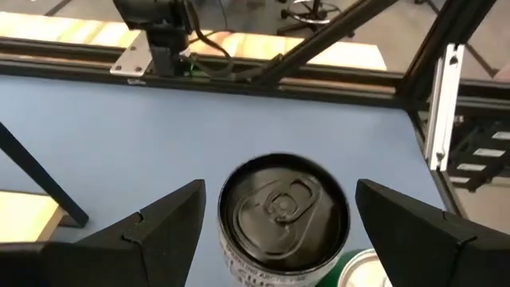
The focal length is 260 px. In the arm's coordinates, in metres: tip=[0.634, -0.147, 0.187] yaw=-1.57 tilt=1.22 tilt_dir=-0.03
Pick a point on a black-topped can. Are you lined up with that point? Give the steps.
Black-topped can: at (283, 209)
Going straight down, the gripper lands at: (280, 195)
Offset right in the image ≈ 0.001 m
Offset up in the image ≈ -0.005 m
Image right, in the arm's axes = (cos(yaw), sin(yaw)) = (cos(-1.57), sin(-1.57)) = (0.001, -1.000)
Image up, in the arm's axes = (-sin(yaw), cos(yaw)) = (1.000, 0.001)
Move = offset right × image right + offset up × image up = 0.001 × (0.001, -1.000) + (-0.005) × (1.000, 0.001) = (-0.005, -0.001) m
Target = tip + move = (0.634, -0.147) + (-0.005, -0.001) = (0.629, -0.148) m
Length of the move = √((-0.005)² + (-0.001)²) = 0.005 m
Lined up (within 0.02 m)? 0.005 < 0.02, so yes
